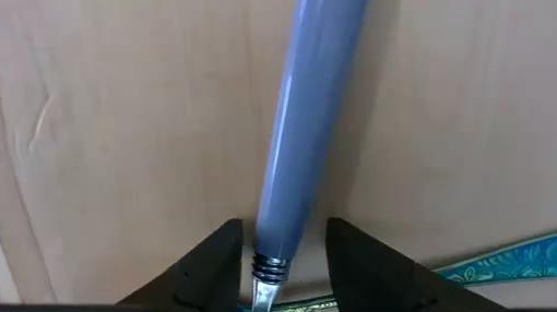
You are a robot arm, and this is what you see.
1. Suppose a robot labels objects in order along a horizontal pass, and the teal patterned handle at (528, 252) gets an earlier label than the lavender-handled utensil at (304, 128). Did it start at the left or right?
right
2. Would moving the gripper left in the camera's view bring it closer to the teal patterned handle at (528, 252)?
no
